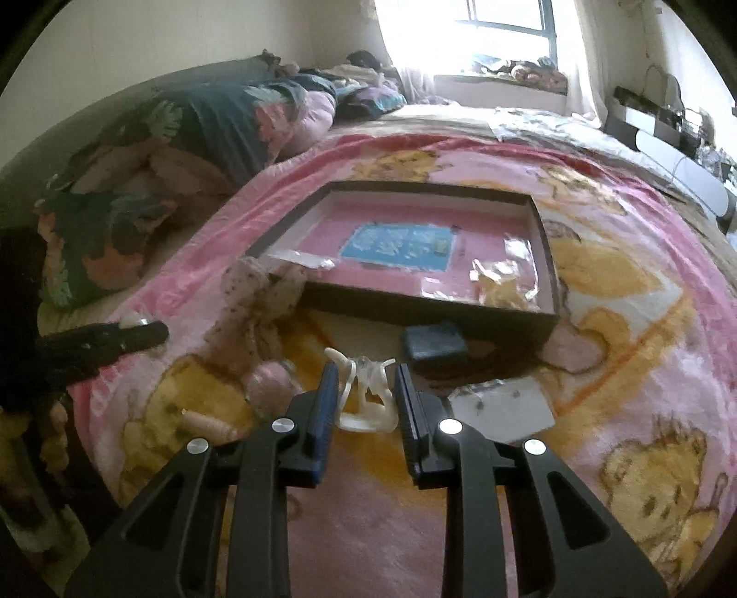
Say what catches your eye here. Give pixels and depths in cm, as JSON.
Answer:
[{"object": "plastic packet", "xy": [505, 281], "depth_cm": 22.9}, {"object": "shallow dark box", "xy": [548, 267], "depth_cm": 21.8}, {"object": "pink fluffy clip", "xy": [267, 384], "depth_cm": 14.5}, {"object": "white earring card", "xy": [505, 407], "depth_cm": 15.4}, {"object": "small blue box", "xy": [435, 347], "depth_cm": 18.7}]

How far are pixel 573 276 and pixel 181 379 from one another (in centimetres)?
40.7

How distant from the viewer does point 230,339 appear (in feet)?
0.738

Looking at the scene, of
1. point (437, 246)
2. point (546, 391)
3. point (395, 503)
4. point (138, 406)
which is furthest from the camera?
point (437, 246)

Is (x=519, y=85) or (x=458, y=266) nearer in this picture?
(x=458, y=266)

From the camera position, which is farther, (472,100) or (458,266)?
(472,100)

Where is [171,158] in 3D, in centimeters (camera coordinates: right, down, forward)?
(-41.6, -31.0, 44.1)

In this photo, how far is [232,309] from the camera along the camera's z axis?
229mm

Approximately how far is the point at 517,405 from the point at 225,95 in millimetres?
693

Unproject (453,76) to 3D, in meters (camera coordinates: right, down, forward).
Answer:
(0.825, -2.126, 1.925)

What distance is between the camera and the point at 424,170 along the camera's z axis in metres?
0.493

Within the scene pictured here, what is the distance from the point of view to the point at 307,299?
0.250 metres

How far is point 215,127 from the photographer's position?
0.418 metres

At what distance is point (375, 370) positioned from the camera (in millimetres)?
124

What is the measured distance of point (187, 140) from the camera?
0.399 m

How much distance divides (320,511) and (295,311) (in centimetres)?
17.7

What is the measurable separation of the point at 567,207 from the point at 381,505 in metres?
0.467

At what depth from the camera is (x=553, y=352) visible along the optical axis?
0.190 metres
